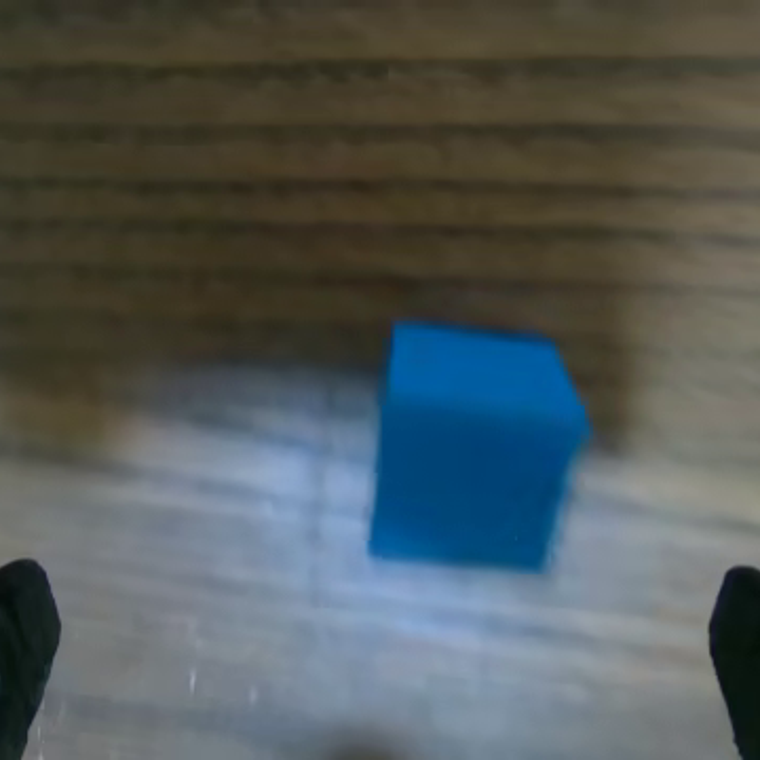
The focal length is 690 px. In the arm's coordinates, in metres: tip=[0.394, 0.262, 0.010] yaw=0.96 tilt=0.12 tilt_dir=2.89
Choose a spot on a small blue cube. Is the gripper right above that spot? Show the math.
Small blue cube: pixel (469, 448)
Where the gripper would land: (389, 503)
Error right in the picture ≈ 0.011 m
Error up in the picture ≈ 0.025 m
Picture right, in the arm's axes = (cos(yaw), sin(yaw)) = (cos(0.96), sin(0.96)) = (0.574, 0.819)
Picture up, in the arm's axes = (-sin(yaw), cos(yaw)) = (-0.819, 0.574)
Move = error right × picture right + error up × picture up = 0.011 × (0.574, 0.819) + 0.025 × (-0.819, 0.574) = (-0.014, 0.023) m
New position = tip + move = (0.394, 0.262) + (-0.014, 0.023) = (0.380, 0.285) m
Length of the move = √((-0.014)² + 0.023²) = 0.027 m
Lined up (within 0.02 m)? 0.027 ≥ 0.02, so no
